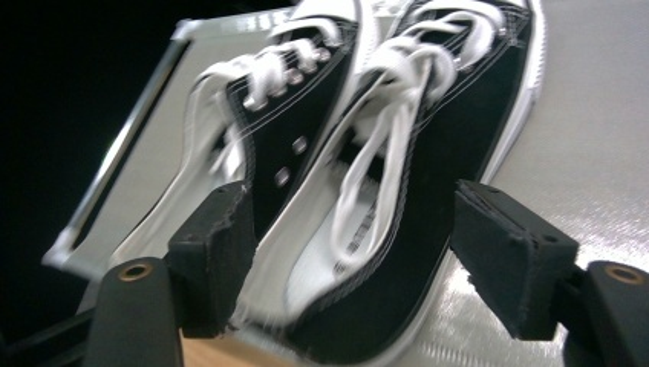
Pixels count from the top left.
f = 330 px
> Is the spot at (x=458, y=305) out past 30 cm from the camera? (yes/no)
No
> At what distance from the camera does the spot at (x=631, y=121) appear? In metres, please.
Somewhere near 0.164 m.
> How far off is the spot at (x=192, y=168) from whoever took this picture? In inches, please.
Approximately 7.2 in.
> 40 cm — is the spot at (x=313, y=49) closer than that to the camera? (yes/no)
Yes
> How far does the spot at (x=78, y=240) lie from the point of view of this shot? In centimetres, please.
Its depth is about 28.1 cm.
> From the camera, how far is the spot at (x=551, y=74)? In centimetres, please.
Depth: 19.1 cm.
